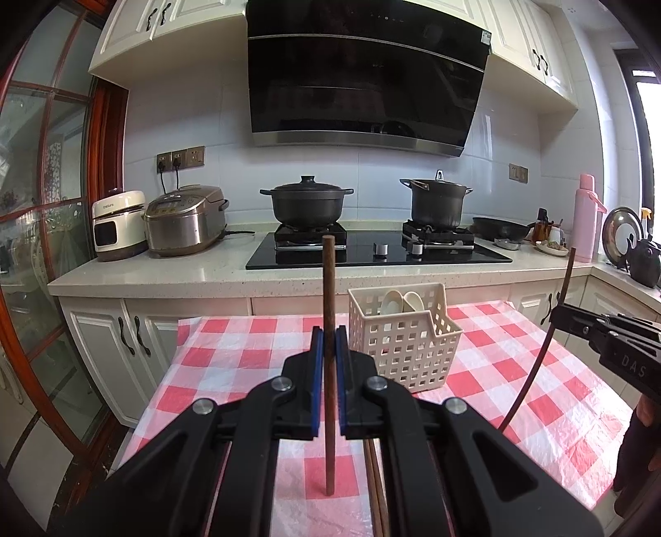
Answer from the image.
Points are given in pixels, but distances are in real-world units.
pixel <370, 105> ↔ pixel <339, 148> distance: 25.1 cm
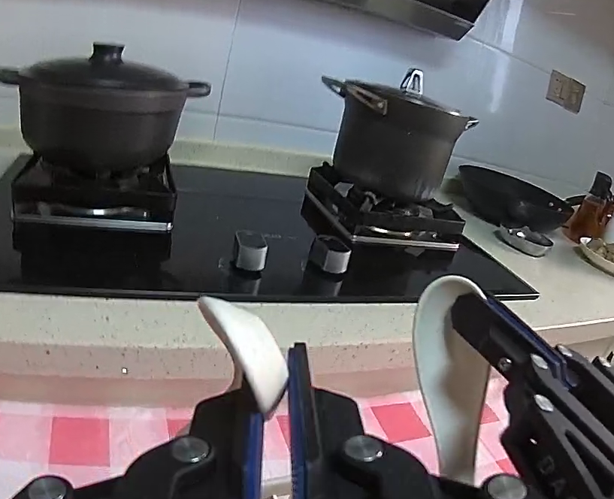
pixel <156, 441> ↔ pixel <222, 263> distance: 22.1 cm
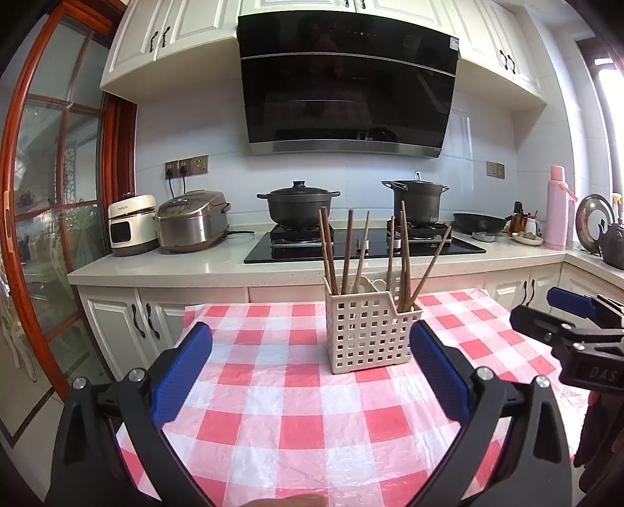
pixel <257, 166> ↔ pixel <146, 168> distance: 66.7 cm
